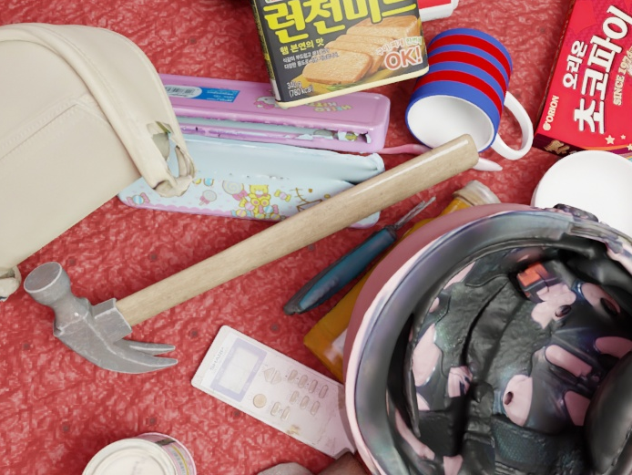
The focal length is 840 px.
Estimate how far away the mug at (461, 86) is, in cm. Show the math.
Opposite edges: (478, 30), (479, 151)
True span: about 10.1 cm
Span in the image = sqrt((479 - 478)^2 + (151 - 30)^2) = 121 px
Distance = focal length * true span / span in the image = 840 * 10.1 / 121 = 70.1 cm
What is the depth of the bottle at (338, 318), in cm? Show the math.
Opposite edges: (480, 182), (321, 363)
True span: about 19.0 cm
Span in the image = sqrt((480 - 321)^2 + (363 - 182)^2) = 241 px
Distance = focal length * true span / span in the image = 840 * 19.0 / 241 = 66.2 cm
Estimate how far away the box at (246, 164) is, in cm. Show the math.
Opposite edges: (162, 83), (389, 106)
True span: about 18.5 cm
Span in the image = sqrt((389 - 162)^2 + (106 - 83)^2) = 228 px
Distance = focal length * true span / span in the image = 840 * 18.5 / 228 = 68.2 cm
